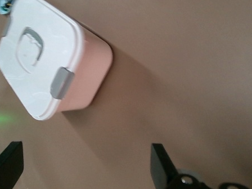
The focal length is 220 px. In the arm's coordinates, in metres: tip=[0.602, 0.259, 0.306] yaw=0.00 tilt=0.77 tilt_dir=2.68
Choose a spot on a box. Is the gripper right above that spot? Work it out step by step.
Box: at (42, 65)
Going straight down, the gripper lands at: (207, 125)
Gap right in the image ≈ -0.300 m
Gap up in the image ≈ 0.134 m
Image right, in the arm's axes = (cos(yaw), sin(yaw)) = (cos(0.00), sin(0.00)) = (1.000, 0.000)
Image up, in the arm's axes = (-sin(yaw), cos(yaw)) = (0.000, 1.000)
Move = gap right × image right + gap up × image up = -0.300 × (1.000, 0.000) + 0.134 × (0.000, 1.000) = (-0.300, 0.134) m
New position = tip + move = (0.602, 0.259) + (-0.300, 0.134) = (0.302, 0.393) m
Length of the move = √((-0.300)² + 0.134²) = 0.329 m
Lined up (within 0.02 m)? 0.329 ≥ 0.02, so no
